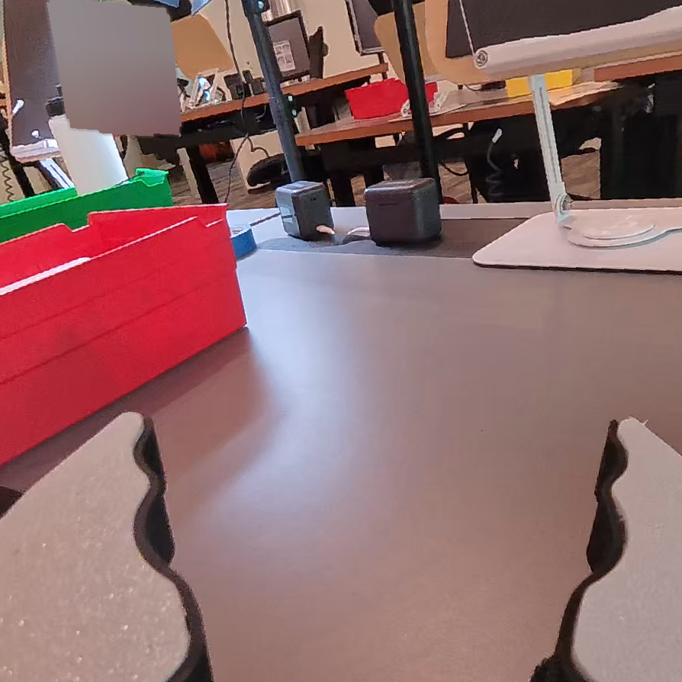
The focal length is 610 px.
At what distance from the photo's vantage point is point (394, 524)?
269mm

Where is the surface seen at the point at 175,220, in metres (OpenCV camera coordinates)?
(-0.144, -0.098, 0.585)

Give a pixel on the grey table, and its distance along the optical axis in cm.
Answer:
[638, 390], 32.7 cm

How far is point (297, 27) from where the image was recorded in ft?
12.789

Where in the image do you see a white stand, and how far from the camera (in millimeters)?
(632, 231), 543 millimeters

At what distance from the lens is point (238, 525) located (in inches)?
11.67

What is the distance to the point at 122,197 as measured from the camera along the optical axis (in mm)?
835

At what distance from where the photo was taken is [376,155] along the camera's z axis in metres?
2.411

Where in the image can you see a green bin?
[45, 215]

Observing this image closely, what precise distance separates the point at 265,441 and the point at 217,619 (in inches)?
5.46

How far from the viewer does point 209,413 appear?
42.3cm

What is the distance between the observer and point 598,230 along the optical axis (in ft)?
1.876

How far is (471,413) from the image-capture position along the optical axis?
13.57 inches

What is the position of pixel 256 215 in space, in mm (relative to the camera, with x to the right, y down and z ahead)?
(-133, -190, 1071)
